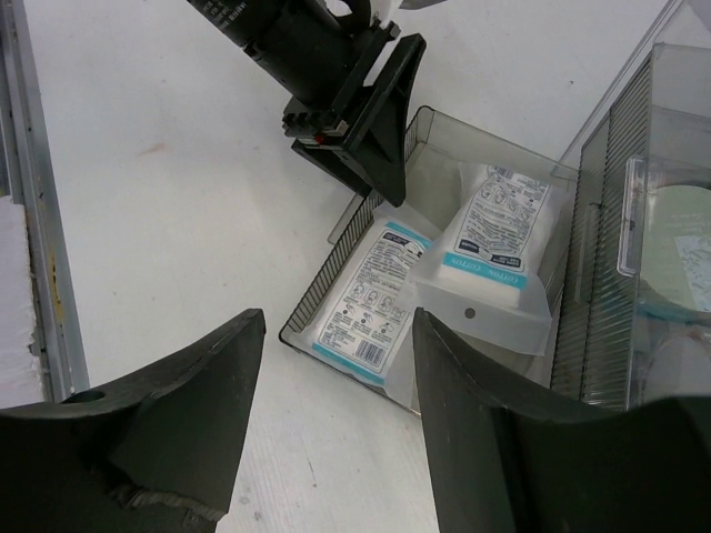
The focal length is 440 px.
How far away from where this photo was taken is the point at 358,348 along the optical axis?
31.9 centimetres

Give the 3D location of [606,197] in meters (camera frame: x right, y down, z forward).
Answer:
(0.163, -0.050, 0.281)

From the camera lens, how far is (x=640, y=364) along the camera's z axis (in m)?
0.210

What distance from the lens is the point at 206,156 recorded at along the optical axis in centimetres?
44.0

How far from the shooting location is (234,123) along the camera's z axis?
450 mm

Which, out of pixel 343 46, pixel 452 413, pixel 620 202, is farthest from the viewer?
pixel 343 46

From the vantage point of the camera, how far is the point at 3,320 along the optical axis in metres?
0.389

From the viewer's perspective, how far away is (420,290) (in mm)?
325

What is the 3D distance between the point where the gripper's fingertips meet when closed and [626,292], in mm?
168

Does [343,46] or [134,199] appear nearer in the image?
[343,46]

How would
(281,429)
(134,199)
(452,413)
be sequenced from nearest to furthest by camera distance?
(452,413)
(281,429)
(134,199)

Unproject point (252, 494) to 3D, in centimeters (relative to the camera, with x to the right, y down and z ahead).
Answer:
(-8.0, 17.2, 33.5)

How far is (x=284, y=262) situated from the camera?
0.397m

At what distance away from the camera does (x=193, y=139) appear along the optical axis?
44.7cm

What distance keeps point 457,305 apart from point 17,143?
491 mm

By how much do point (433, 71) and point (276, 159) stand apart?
0.630 feet

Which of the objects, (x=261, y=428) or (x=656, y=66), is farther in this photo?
(x=261, y=428)

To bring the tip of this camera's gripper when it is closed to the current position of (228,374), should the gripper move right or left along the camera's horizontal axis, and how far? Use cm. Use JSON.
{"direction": "left", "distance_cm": 2.6}

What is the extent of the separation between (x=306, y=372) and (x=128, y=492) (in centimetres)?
30.4

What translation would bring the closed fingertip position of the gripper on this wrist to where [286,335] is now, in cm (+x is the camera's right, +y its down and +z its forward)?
(-5.1, 3.5, 21.1)

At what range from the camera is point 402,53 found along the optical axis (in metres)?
0.296

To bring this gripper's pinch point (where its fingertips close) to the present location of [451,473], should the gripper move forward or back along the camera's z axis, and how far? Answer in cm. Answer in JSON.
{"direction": "back", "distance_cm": 5.3}

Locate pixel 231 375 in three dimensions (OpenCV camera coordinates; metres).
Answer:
(-0.032, 0.026, 0.112)

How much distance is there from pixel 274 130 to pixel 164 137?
11.6cm

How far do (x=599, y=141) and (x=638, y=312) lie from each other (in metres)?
0.159

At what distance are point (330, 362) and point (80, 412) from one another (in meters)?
0.272
